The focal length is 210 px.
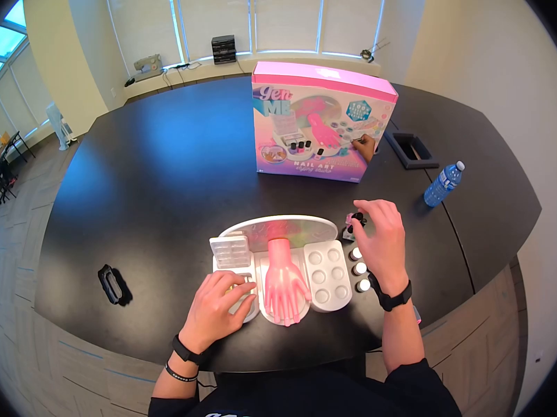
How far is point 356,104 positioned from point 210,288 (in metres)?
0.446

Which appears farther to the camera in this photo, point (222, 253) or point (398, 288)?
point (222, 253)

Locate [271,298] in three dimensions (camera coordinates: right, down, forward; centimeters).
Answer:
(-1.2, 17.2, 38.5)

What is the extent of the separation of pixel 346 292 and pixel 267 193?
34.1 centimetres

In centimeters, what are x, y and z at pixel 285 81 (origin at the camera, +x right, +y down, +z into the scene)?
(1.6, -25.0, 36.9)

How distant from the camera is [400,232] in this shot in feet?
0.954

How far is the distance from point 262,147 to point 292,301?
375 mm

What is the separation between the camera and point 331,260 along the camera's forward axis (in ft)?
1.481

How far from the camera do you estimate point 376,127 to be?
1.436ft

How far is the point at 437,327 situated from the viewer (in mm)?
1009

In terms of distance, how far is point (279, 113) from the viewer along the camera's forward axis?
435 millimetres

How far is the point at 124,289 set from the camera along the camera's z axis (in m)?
0.411

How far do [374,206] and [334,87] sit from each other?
246 mm

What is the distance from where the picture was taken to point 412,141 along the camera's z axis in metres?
0.802

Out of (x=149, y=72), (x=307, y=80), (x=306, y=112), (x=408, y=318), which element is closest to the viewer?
(x=408, y=318)

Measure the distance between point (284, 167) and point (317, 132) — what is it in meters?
0.154

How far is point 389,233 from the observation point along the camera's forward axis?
0.285m

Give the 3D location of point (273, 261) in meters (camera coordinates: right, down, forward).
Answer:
(-0.010, 0.107, 0.422)

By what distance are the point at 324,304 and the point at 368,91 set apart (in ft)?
1.470

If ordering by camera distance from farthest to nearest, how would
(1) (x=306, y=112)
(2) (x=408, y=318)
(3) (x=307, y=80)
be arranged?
(1) (x=306, y=112), (3) (x=307, y=80), (2) (x=408, y=318)

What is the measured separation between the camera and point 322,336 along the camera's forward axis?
418 millimetres

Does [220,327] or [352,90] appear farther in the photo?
[352,90]

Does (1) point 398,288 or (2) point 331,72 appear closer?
(1) point 398,288
